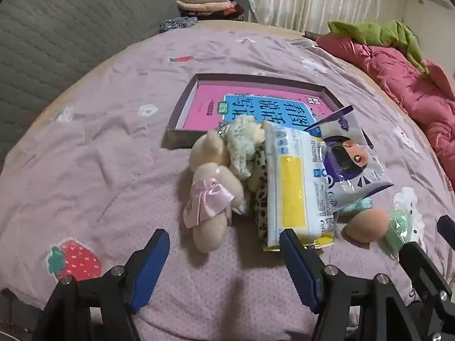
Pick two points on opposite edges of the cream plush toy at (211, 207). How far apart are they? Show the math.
Actual size ≈ 7.4 cm
Edge pixels: (200, 250), (224, 165)
Size in the image = sqrt((224 - 200)^2 + (250 - 165)^2) = 88 px
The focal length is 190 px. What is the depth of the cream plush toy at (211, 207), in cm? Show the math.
Distance from the camera = focal length * actual size / size in the image = 190 * 7.4 / 88 = 16.0 cm
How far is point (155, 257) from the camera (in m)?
0.089
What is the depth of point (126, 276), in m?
0.069
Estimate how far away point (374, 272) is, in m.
0.148
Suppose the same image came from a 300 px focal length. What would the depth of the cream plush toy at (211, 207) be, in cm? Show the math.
Distance from the camera = focal length * actual size / size in the image = 300 * 7.4 / 88 = 25.2 cm
